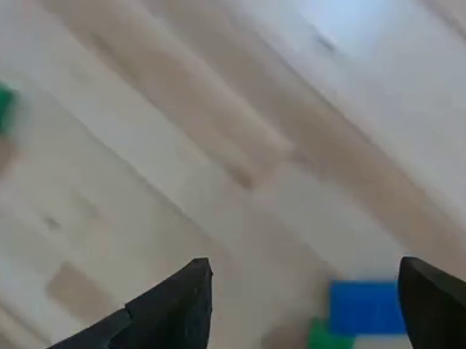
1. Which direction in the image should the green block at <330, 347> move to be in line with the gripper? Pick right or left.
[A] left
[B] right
A
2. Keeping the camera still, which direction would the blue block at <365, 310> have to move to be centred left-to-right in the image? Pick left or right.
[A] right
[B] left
B
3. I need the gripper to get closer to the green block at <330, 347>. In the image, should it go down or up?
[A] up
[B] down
B
